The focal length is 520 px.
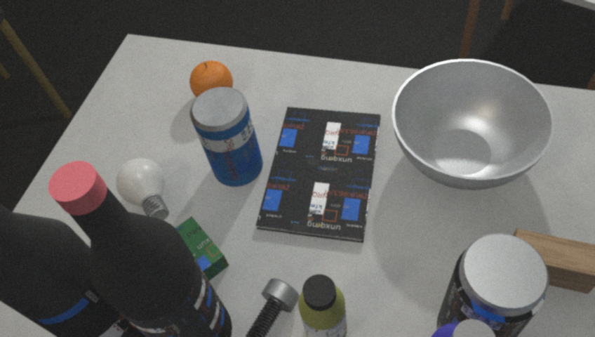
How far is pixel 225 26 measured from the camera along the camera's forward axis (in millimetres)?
2067

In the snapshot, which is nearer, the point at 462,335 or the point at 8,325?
the point at 462,335

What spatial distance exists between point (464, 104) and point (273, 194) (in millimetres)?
275

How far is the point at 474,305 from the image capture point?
1.375 feet

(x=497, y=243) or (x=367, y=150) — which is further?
(x=367, y=150)

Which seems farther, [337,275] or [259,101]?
[259,101]

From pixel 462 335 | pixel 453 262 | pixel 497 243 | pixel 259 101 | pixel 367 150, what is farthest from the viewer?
pixel 259 101

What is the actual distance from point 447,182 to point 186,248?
0.989 feet

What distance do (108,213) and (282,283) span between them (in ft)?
0.83

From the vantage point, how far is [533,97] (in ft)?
2.04

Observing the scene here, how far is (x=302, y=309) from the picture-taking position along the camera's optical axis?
1.595 ft

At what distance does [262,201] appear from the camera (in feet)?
2.11

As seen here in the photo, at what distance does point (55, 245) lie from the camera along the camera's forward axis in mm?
411

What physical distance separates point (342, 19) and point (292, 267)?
1587 millimetres

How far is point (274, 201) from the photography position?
64.3cm

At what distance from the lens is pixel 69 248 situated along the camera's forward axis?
1.382 ft

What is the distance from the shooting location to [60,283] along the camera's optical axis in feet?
1.36

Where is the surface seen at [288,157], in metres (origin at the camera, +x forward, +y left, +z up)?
(0.678, 0.012, 0.014)

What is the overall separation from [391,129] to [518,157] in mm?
160

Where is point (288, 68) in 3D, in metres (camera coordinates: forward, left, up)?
(0.783, 0.013, 0.149)

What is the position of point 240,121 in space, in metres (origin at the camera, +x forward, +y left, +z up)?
(0.580, 0.063, 0.052)

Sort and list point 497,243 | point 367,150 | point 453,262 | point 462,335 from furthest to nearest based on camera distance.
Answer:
point 367,150 → point 453,262 → point 497,243 → point 462,335

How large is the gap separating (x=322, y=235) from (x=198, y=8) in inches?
69.05
